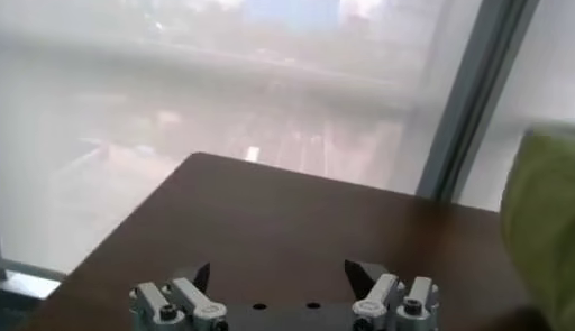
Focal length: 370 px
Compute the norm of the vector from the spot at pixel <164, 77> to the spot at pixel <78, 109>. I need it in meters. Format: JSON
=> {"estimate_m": 0.252}
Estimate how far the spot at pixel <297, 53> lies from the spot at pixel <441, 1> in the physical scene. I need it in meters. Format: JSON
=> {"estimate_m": 0.297}
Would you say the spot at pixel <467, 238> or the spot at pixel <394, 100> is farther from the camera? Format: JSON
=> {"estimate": "spot at pixel <394, 100>"}
